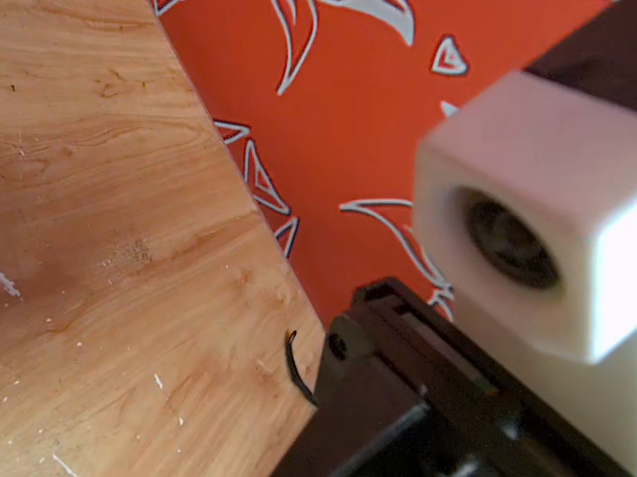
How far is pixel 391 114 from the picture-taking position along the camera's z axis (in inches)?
26.48

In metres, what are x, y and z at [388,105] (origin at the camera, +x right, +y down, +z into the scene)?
(0.075, -0.149, 0.670)

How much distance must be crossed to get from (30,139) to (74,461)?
0.230 m

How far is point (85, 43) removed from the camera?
49.3 centimetres

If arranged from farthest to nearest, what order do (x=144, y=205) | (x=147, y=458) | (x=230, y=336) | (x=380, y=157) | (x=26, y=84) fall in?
(x=380, y=157)
(x=230, y=336)
(x=144, y=205)
(x=26, y=84)
(x=147, y=458)

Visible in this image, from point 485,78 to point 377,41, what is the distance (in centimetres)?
12.3

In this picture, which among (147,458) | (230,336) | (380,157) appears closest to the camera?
(147,458)

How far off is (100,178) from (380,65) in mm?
373

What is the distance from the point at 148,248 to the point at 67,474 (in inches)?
7.84

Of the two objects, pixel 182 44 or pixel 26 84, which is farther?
pixel 182 44

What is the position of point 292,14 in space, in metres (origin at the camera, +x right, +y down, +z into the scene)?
(-0.038, -0.264, 0.676)

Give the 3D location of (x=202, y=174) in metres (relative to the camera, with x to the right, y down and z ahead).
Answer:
(-0.132, -0.068, 0.580)

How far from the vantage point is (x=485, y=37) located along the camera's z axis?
627mm

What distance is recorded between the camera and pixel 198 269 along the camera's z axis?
49.8 cm

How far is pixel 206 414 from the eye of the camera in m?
0.423

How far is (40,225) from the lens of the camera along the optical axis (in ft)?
1.144

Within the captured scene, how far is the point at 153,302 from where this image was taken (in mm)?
422

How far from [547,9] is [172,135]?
399 millimetres

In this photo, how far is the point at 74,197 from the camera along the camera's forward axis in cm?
39.1

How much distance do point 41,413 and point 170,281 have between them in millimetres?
179

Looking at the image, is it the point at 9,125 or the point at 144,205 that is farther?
the point at 144,205

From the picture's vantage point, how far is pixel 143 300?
413 mm

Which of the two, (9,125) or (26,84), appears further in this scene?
(26,84)
